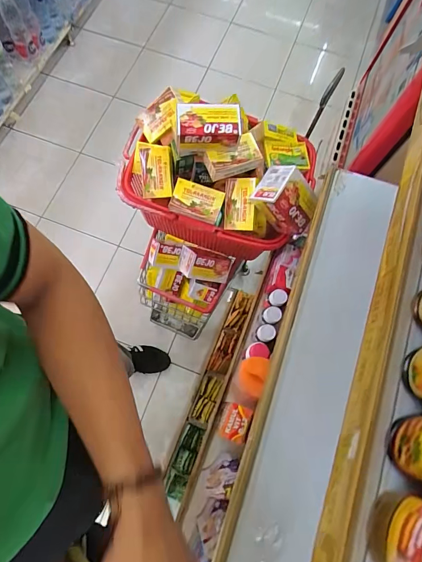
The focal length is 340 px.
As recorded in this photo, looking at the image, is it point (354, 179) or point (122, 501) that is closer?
point (122, 501)

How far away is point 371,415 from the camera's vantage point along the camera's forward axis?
263mm

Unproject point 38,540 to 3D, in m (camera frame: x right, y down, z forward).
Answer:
(-0.204, 0.305, 0.375)

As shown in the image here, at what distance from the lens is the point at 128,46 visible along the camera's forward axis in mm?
2398

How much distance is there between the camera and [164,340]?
148.3 cm

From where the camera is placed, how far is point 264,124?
71.7cm

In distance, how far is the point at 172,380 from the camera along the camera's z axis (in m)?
1.402

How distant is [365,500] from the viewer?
0.238 meters

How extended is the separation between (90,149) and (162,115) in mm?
1271

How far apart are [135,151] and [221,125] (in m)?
0.239

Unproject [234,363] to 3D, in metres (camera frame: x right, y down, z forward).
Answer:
(0.049, 0.191, 0.787)

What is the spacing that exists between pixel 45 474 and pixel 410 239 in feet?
1.344

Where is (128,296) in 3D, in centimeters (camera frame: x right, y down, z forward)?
(-38.0, 6.7, 150.5)

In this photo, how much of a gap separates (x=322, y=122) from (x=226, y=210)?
5.304 feet

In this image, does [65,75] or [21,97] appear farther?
[65,75]

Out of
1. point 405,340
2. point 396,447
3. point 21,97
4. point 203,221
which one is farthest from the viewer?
point 21,97

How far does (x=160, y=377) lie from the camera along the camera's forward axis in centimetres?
139.9

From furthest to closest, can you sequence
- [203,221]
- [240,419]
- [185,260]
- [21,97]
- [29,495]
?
[21,97], [185,260], [203,221], [240,419], [29,495]

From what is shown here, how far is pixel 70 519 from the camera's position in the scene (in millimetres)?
389

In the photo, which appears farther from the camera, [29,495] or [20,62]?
[20,62]

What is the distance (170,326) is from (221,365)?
0.274m

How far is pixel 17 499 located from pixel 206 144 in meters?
0.602

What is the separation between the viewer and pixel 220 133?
0.621 metres
